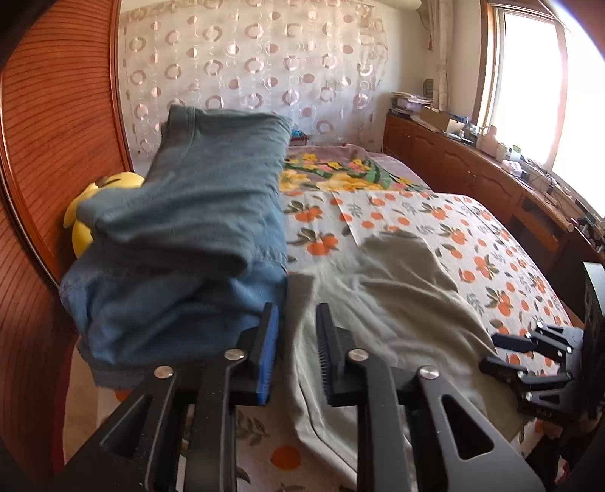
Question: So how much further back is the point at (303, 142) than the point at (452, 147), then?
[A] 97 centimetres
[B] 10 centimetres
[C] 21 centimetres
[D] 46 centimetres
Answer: D

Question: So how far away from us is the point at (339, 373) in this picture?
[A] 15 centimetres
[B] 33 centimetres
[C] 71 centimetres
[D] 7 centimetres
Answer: D

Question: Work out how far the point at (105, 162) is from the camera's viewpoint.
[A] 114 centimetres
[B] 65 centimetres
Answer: B

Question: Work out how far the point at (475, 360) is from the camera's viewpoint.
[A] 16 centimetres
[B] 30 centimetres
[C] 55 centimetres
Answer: A

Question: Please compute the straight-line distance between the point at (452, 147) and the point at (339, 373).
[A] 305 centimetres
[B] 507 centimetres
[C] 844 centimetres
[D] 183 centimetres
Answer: D

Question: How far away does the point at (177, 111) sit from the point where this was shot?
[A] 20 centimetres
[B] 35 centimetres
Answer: A

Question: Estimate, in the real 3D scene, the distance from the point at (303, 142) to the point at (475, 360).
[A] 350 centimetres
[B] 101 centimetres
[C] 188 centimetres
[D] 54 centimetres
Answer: C

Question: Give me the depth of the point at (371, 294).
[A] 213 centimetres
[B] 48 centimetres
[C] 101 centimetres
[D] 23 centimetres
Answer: D

